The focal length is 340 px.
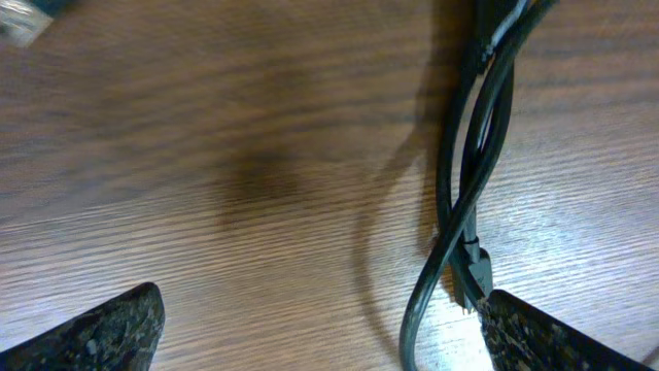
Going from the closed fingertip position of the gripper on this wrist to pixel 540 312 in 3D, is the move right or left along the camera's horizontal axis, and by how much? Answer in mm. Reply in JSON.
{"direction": "right", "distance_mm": 50}

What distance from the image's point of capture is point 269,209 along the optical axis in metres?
0.12

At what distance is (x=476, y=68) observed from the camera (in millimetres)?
118

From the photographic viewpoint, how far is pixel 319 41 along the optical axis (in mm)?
113

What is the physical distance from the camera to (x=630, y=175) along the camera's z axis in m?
0.14

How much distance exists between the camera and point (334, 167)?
0.12 meters

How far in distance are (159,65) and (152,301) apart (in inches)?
2.85

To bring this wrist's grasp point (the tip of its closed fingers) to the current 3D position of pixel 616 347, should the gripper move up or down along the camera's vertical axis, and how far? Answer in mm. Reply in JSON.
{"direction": "down", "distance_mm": 45}

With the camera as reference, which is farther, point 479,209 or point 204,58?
point 479,209

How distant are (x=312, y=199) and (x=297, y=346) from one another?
0.200ft

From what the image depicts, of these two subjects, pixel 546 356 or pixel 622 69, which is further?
pixel 622 69

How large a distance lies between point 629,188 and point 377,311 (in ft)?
0.40

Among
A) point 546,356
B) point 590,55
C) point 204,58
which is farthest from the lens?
point 590,55

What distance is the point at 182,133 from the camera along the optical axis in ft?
0.37

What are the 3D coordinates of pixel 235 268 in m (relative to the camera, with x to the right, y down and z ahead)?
(-0.035, 0.030, 0.124)

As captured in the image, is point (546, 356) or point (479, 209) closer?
point (546, 356)

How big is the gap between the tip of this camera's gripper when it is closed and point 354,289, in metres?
0.04

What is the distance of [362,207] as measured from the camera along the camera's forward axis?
0.13 meters

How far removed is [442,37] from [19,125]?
0.468ft

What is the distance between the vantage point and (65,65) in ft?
0.34

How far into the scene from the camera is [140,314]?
0.08 metres

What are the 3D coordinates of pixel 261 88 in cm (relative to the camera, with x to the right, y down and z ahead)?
(-2.3, -3.3, 11.3)

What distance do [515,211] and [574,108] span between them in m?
0.05

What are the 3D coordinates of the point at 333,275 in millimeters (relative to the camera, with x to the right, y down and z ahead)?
(1, 35, 130)

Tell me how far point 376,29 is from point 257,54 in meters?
0.04

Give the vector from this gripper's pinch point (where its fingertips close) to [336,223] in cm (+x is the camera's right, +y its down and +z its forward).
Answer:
(0.3, -2.0, 3.1)

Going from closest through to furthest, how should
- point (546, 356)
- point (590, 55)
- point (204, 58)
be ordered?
point (546, 356) → point (204, 58) → point (590, 55)
